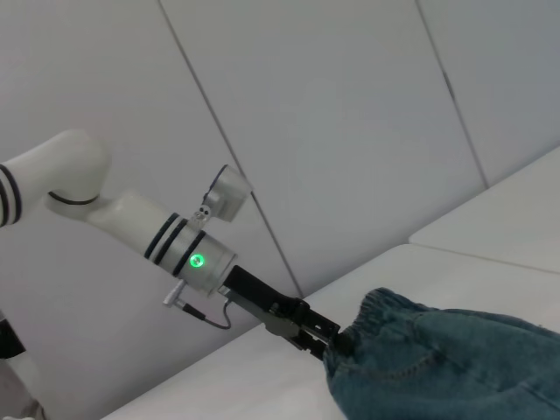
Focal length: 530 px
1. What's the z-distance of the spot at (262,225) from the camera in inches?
34.1
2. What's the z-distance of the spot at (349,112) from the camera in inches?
34.6
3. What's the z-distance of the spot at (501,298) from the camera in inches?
23.6
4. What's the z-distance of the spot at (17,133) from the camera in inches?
29.9
